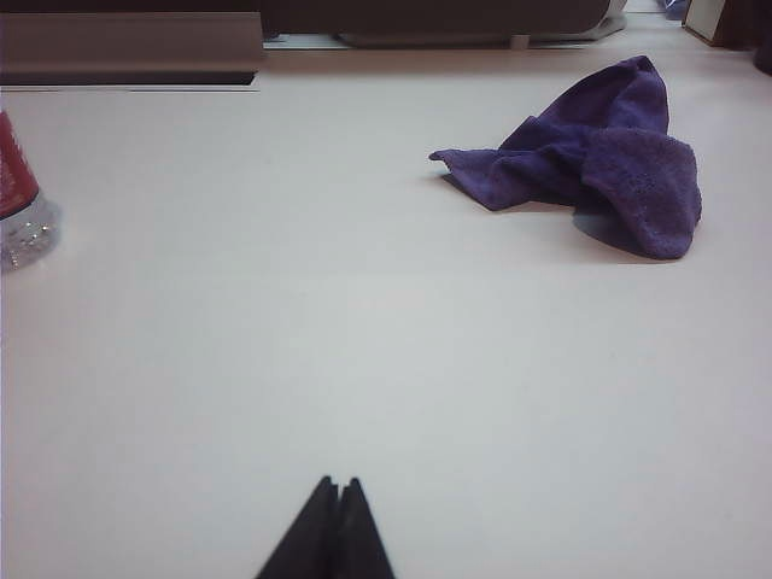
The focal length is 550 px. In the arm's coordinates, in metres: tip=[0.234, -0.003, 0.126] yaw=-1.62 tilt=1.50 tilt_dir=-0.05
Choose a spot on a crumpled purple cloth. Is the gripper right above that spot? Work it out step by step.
Crumpled purple cloth: at (591, 158)
Where the gripper would land: below the picture
Gap right in the picture: about 0.131 m
Gap up in the picture: about 0.287 m
Picture right, in the arm's axes = (cos(yaw), sin(yaw)) = (cos(-1.62), sin(-1.62)) = (-0.049, -0.999)
Picture up, in the arm's axes = (-sin(yaw), cos(yaw)) = (0.999, -0.049)
Move = gap right * picture right + gap up * picture up = 0.131 * (-0.049, -0.999) + 0.287 * (0.999, -0.049) = (0.280, -0.145) m
Target = tip + move = (0.234, -0.003) + (0.280, -0.145) = (0.514, -0.148) m
Length of the move = sqrt(0.280^2 + (-0.145)^2) = 0.315 m
Lined up (within 0.02 m)? 0.315 >= 0.02, so no
